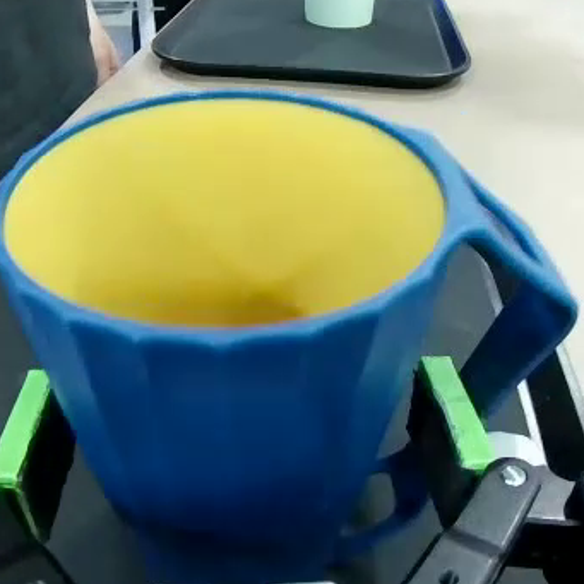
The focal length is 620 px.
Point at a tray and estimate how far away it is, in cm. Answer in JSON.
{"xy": [244, 29], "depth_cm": 54.6}
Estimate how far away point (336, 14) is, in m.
0.566
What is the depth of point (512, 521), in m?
0.079
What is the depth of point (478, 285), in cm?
25.0
